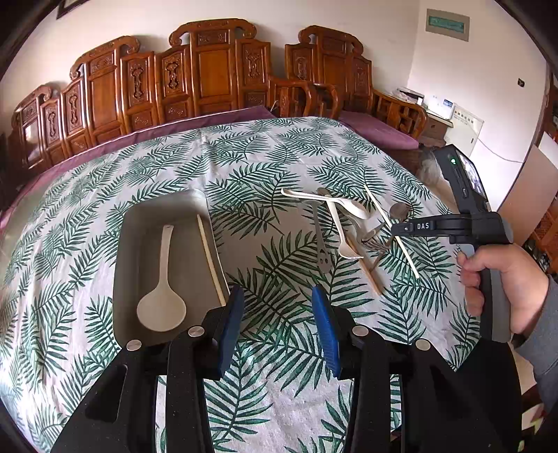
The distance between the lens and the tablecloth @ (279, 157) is eighteen inches.
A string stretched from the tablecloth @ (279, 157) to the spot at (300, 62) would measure forty-four inches.
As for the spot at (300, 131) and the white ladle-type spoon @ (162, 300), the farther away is the spot at (300, 131).
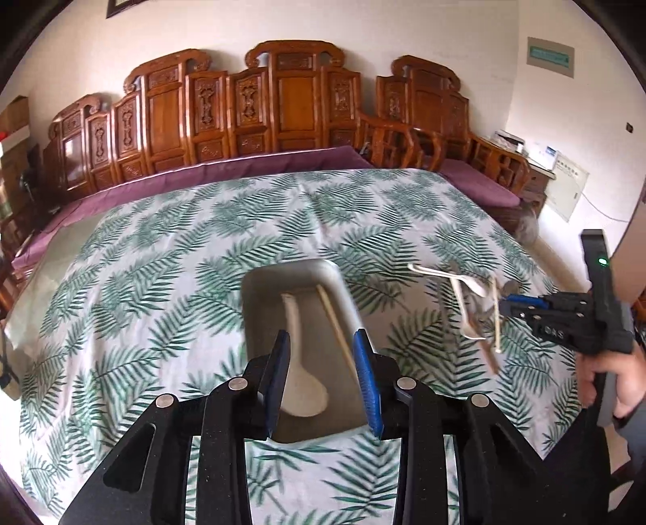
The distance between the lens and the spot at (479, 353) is eleven inches.
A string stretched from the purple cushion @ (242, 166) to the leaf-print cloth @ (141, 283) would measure thirty-three inches.
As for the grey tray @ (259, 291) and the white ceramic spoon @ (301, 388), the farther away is the grey tray.
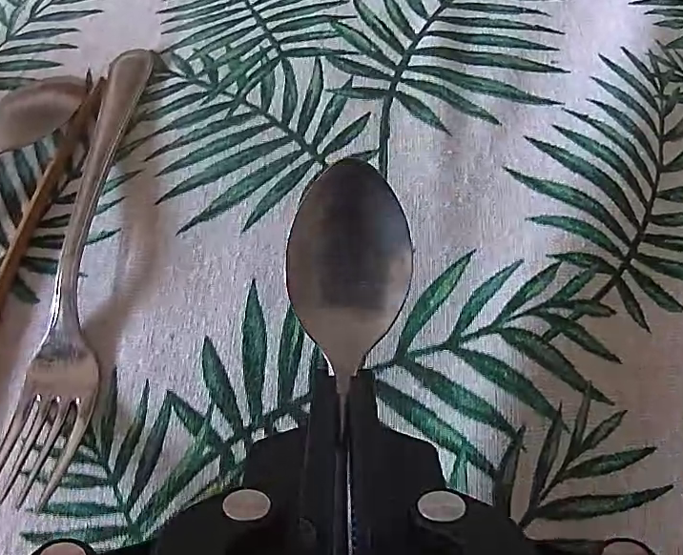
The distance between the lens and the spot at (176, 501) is six inches.
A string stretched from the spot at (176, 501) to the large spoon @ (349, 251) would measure three inches.
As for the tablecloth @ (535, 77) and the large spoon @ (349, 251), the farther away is the tablecloth.
